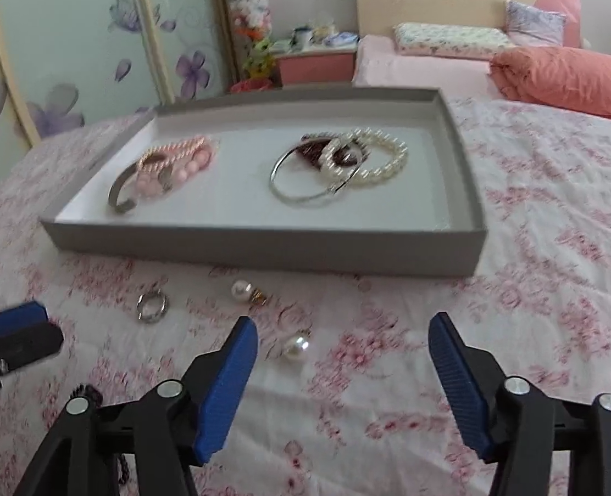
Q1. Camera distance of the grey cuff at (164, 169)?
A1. 26.2 centimeters

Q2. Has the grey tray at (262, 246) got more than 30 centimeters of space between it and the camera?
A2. no

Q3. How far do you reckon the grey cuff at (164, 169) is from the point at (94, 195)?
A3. 9.3 centimeters

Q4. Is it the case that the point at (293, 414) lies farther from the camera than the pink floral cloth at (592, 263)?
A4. no

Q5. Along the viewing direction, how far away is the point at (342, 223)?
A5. 21.3 centimeters

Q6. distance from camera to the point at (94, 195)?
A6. 28.5 centimeters

